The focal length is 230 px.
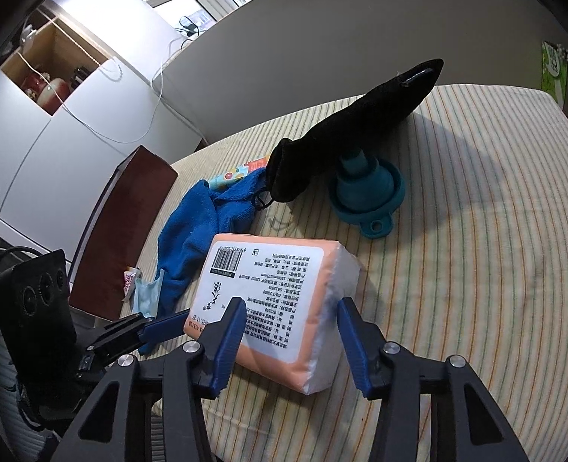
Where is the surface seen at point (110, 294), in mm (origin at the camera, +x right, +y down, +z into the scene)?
(-295, 103, 300)

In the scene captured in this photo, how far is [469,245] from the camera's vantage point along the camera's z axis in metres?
0.11

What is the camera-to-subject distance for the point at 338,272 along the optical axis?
0.11 m

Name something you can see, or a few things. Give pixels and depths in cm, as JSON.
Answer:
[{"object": "teal funnel", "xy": [368, 192], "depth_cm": 15.0}, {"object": "brown box", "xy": [117, 222], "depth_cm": 31.4}]

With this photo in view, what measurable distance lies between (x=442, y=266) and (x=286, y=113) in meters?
0.63

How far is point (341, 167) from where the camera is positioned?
0.16 meters

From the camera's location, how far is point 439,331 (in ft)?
0.33

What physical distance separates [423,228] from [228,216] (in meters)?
0.17

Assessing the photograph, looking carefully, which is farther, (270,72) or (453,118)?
(270,72)

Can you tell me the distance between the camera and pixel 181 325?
0.516ft

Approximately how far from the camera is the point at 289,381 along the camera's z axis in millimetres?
97

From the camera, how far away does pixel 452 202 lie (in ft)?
0.42

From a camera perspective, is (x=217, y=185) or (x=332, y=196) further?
(x=217, y=185)

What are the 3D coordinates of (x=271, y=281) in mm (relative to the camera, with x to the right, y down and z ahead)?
(-7, 28, 125)

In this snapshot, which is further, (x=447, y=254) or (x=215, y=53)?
(x=215, y=53)

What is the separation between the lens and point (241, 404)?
0.464 feet

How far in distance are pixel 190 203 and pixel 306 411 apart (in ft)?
0.81

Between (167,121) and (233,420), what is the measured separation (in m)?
0.84
